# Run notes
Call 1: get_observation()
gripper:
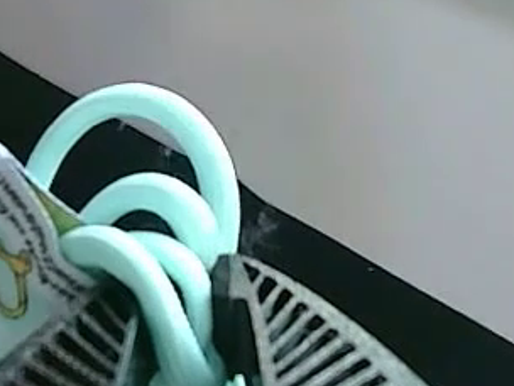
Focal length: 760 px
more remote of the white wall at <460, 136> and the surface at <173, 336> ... white wall at <460, 136>
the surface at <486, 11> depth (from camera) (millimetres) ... 372
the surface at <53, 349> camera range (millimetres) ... 106
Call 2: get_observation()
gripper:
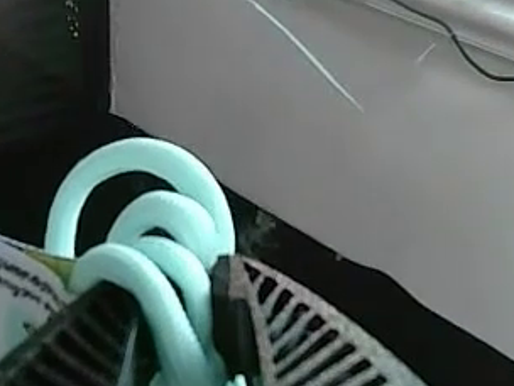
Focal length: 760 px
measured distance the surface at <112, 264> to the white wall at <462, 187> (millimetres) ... 459
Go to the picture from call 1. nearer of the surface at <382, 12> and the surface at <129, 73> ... surface at <382, 12>
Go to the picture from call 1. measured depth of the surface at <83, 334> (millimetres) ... 112
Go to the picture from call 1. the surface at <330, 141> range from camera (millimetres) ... 484
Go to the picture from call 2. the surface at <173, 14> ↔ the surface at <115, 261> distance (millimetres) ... 610
